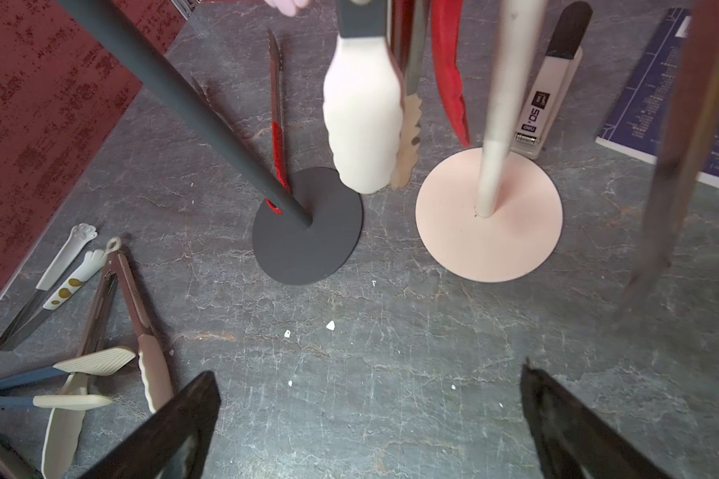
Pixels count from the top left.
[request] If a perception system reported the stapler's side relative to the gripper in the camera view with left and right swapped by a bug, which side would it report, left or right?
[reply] left
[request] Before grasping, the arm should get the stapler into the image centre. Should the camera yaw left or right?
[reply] right
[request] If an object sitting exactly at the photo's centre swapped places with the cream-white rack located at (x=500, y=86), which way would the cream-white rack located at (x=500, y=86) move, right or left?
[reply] left
